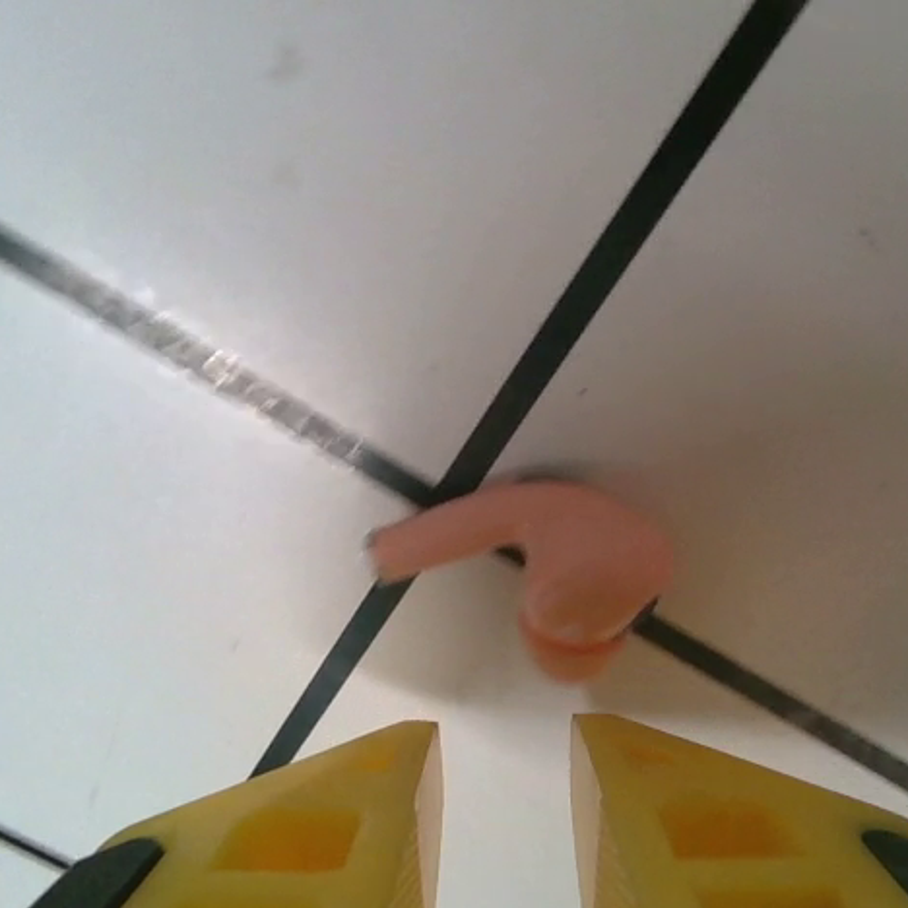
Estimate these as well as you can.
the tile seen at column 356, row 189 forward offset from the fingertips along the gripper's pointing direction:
0.012m
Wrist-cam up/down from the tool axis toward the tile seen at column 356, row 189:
up
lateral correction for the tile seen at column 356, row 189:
left
